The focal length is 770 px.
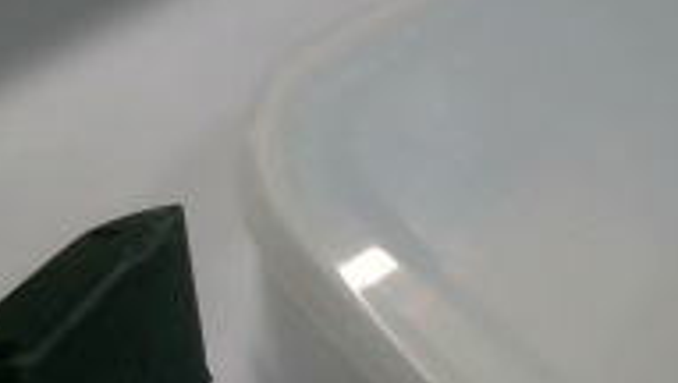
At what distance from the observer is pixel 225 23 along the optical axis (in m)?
0.218

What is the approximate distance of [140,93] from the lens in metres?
0.198

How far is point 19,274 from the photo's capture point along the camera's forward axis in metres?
0.163

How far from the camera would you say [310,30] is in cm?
22.1

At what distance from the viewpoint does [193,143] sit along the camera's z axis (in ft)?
0.625

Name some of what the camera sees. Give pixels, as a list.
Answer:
- container [576,203]

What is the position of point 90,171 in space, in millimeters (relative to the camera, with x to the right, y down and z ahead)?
(-54, -4, 181)

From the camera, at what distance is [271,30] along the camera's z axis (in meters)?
0.219

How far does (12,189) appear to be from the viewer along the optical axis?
0.577 feet

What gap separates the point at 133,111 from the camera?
0.194 m
